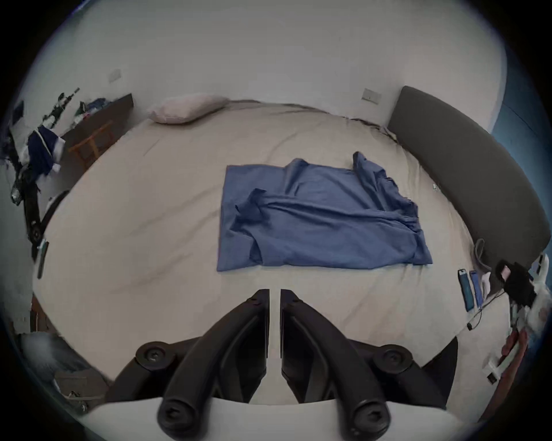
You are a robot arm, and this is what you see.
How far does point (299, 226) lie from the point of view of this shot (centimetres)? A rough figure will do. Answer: Roughly 34 cm from the viewpoint.
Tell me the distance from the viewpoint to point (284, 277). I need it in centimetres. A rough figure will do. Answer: Depth: 27 cm.
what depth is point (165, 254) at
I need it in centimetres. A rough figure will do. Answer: Maybe 26 cm.
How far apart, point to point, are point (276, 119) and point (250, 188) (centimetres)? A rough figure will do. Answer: ~60 cm
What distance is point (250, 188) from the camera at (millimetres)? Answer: The camera is 399 mm from point (250, 188).
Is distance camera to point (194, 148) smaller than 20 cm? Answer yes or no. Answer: No.
